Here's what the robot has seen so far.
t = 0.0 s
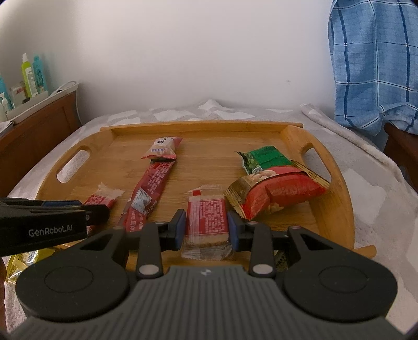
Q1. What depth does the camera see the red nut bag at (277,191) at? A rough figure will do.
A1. 154mm

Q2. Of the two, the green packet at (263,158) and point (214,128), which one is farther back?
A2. Point (214,128)

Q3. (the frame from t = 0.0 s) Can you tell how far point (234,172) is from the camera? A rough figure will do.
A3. 231mm

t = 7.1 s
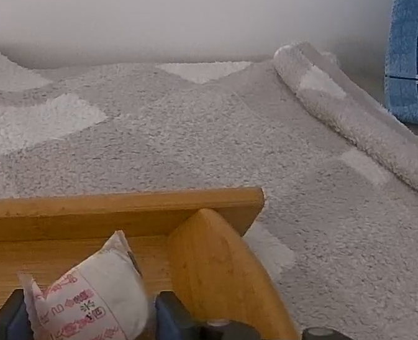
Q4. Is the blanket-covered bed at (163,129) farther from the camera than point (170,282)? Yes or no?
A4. Yes

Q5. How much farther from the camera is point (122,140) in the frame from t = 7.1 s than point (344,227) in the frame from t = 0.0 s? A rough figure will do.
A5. 151mm

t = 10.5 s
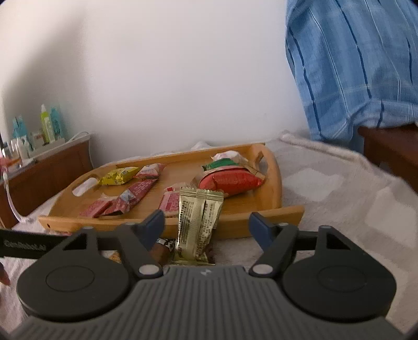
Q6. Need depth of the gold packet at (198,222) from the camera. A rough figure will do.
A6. 161mm

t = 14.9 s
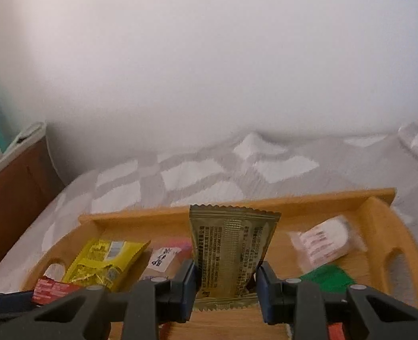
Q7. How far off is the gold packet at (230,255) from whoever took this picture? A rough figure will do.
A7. 123mm

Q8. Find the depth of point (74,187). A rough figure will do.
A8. 571mm

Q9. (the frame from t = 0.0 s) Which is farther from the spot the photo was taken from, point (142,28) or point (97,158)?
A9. Point (142,28)

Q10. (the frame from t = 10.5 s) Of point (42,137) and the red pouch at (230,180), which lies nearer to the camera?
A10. The red pouch at (230,180)

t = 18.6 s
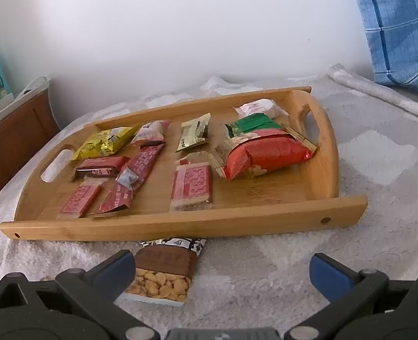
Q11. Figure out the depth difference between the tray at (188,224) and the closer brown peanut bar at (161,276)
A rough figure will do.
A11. 28mm

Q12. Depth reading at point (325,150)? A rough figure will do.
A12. 223mm

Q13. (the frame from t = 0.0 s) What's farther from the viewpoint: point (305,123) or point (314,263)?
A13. Point (305,123)

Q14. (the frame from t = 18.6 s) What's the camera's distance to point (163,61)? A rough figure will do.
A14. 632mm

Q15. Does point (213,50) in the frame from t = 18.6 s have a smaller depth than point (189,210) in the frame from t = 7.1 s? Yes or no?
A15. No

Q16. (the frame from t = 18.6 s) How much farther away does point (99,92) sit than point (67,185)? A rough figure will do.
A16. 374mm

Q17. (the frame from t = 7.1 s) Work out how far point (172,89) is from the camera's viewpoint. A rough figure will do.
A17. 345mm

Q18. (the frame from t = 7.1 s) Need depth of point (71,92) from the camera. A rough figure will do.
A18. 332mm

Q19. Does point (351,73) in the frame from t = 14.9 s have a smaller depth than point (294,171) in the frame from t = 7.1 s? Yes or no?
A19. No

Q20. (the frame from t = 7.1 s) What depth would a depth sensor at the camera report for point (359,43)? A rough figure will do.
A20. 419mm

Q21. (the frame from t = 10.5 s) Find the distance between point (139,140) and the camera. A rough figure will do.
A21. 694mm

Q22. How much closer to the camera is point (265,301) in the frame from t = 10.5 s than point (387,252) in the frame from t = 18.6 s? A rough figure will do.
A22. 119mm

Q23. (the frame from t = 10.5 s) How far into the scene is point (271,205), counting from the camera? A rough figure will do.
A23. 178mm

